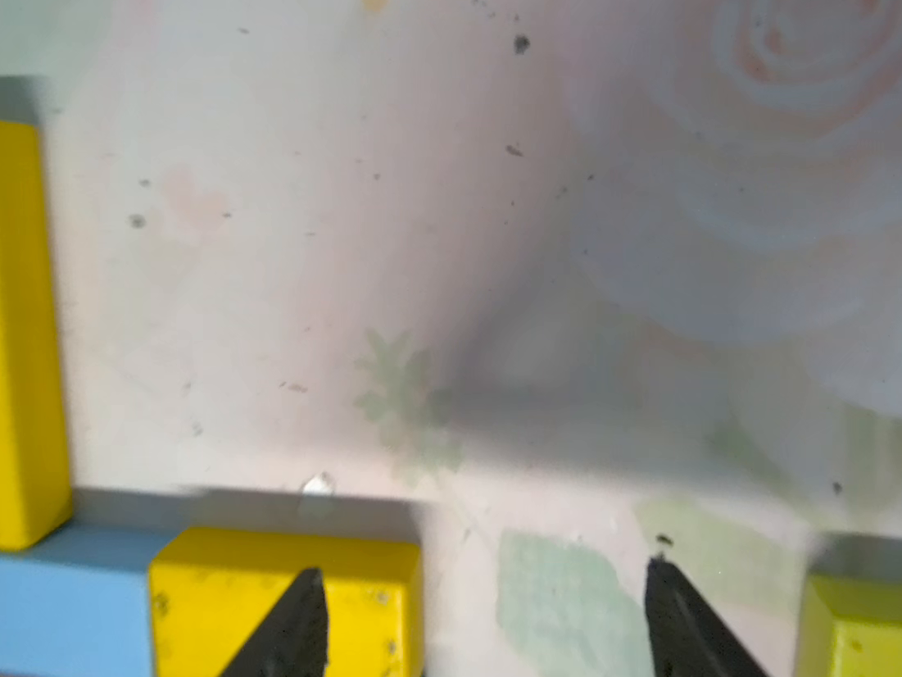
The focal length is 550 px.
<question>Estimate how much forward motion is left before the fingertips draw level with the short yellow block @ (x=227, y=606). (in centimetres) Leave out the unit.</question>
<answer>1.4</answer>
<question>pointing at the short yellow block @ (x=227, y=606): required horizontal and vertical move
(in centimetres)</question>
<answer>5.3 left, 2.8 down</answer>
